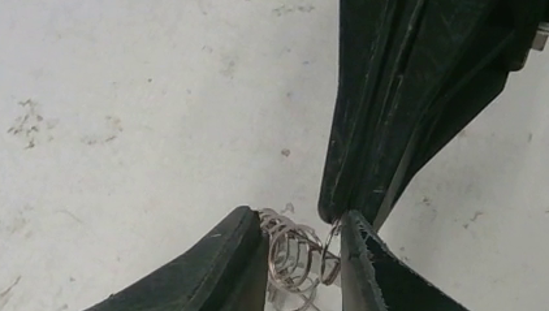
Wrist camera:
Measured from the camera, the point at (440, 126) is 17.7 cm away.
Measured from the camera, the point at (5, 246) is 31.4 cm away.
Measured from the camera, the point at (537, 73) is 36.2 cm away.
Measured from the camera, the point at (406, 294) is 8.6 cm away.
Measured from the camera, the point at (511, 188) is 31.7 cm away.
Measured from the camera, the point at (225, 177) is 33.0 cm away.
